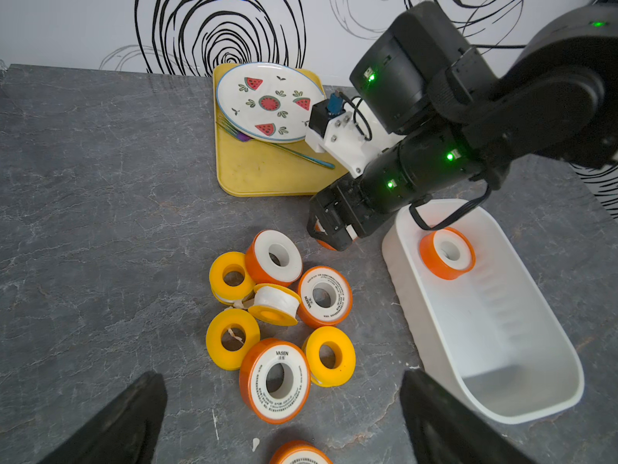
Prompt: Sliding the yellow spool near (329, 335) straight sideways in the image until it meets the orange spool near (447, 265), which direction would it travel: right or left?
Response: right

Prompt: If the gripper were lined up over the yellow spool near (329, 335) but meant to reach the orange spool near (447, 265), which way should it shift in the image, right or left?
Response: right

